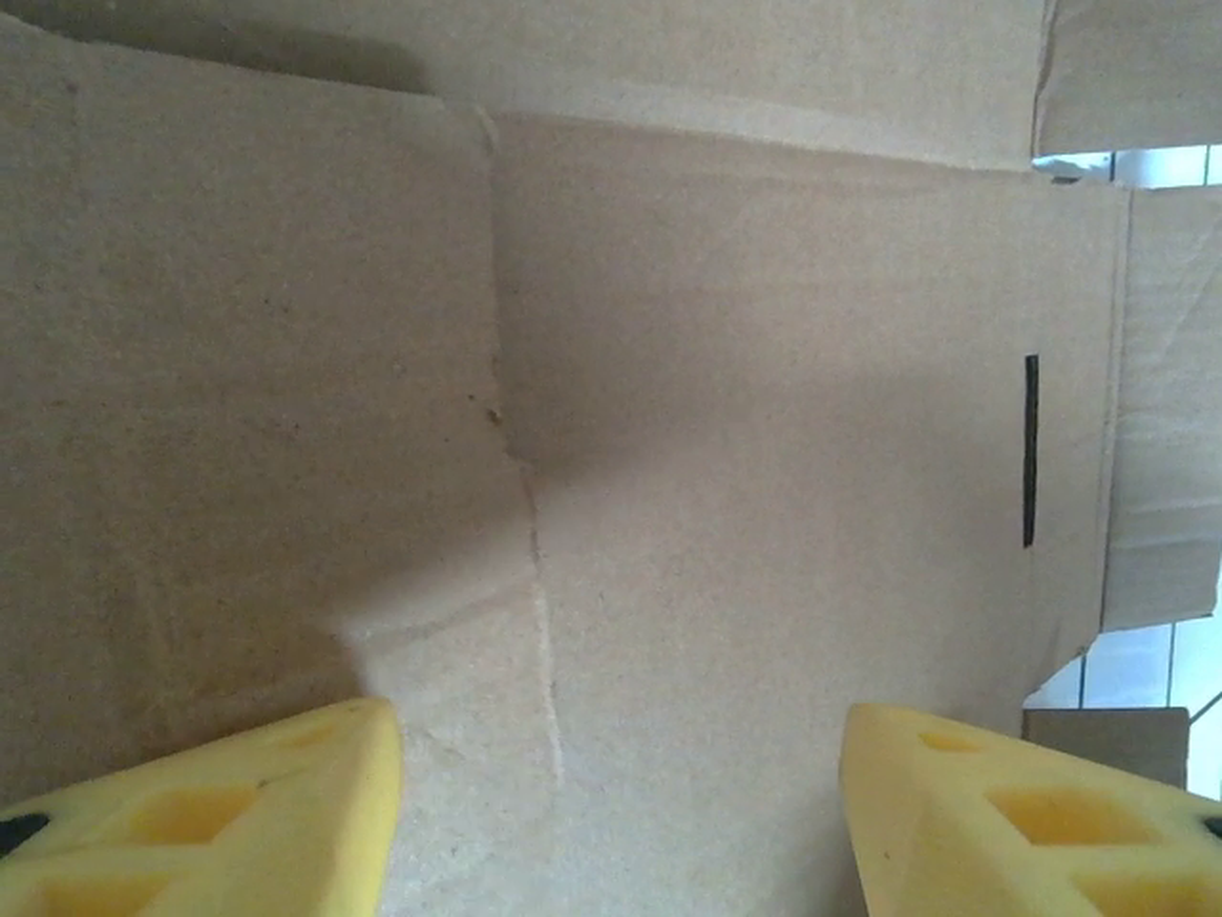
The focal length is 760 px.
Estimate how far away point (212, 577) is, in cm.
9.3
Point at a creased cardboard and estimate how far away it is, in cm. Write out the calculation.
Position in the image: (1165, 543)
Edges: (1160, 621), (1188, 190)
Apparent size = sqrt((1188 - 1160)**2 + (621 - 190)**2) = 432 px
Real size ~ 17.6 cm
Distance = focal length * real size / apparent size = 760 * 17.6 / 432 = 31.0 cm
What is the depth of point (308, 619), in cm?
10.0
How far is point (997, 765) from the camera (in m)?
0.073
